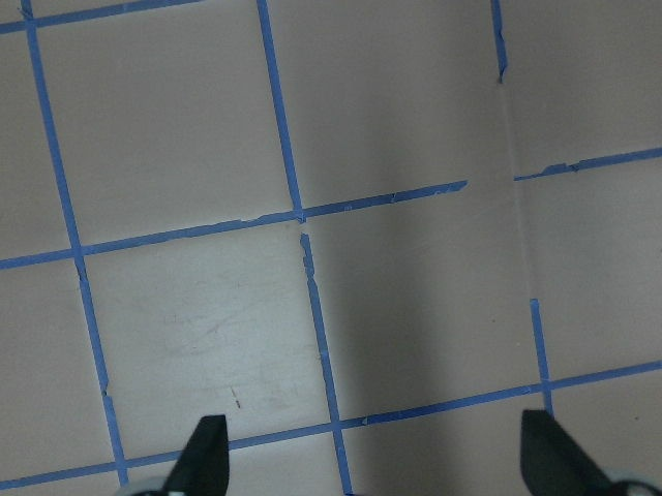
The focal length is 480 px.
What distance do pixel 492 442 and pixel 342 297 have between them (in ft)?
0.788

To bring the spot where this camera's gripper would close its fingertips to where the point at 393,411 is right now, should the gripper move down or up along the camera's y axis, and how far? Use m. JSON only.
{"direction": "down", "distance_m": 0.125}

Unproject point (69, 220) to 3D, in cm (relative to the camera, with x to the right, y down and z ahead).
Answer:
(-28.2, -3.1, 51.1)

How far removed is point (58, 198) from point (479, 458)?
1.789 feet

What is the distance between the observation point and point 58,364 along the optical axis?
0.521 metres

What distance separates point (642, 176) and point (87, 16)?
2.047ft

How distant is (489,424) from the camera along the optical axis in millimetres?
544

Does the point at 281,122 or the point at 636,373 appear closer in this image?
the point at 281,122

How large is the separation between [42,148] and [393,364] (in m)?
0.443

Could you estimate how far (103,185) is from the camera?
0.511 m

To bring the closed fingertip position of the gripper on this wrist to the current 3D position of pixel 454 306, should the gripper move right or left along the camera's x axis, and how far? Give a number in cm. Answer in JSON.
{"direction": "right", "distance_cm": 12.2}

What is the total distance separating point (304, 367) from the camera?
532 mm

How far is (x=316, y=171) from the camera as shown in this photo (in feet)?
1.703

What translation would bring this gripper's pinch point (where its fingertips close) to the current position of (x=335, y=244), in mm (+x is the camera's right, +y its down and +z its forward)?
(-11, -64, 365)

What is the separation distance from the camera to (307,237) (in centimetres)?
52.3

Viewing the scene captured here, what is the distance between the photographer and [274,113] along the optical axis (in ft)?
1.684

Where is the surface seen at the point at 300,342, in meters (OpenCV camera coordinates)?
(-0.037, 0.103, 0.530)

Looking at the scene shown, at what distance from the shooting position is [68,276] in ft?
1.690

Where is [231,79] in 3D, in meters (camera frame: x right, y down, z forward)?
(-0.109, -0.182, 0.509)

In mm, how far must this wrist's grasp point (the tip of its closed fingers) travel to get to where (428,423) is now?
416

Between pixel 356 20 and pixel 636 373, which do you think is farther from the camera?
pixel 636 373

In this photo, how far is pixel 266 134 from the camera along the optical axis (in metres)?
0.514

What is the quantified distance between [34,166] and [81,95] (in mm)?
90

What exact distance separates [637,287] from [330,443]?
0.389 meters
